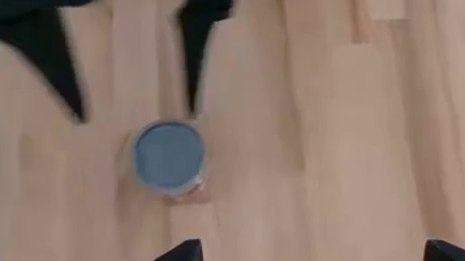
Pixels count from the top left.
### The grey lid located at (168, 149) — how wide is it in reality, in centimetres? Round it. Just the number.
6

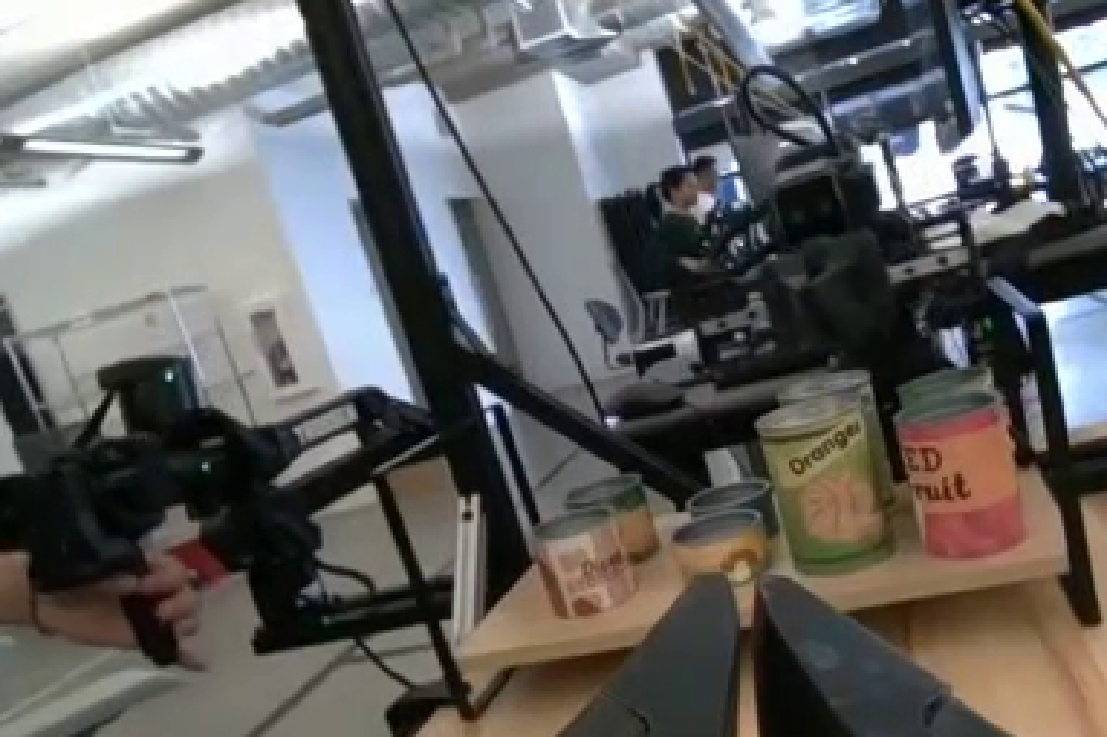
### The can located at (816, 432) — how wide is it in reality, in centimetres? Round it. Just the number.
6

